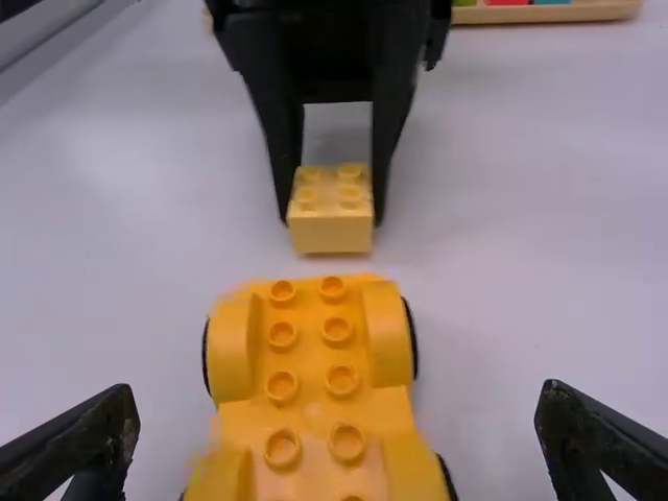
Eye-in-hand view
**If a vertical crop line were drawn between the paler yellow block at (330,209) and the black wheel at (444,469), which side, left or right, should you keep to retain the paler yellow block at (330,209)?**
left

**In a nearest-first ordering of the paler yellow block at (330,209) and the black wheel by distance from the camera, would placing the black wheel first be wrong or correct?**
correct

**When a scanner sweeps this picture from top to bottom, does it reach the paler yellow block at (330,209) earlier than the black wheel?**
yes

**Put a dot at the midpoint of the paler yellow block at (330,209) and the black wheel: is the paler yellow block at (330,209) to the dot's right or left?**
left

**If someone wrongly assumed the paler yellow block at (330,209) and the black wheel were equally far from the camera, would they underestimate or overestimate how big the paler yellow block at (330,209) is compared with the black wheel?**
underestimate

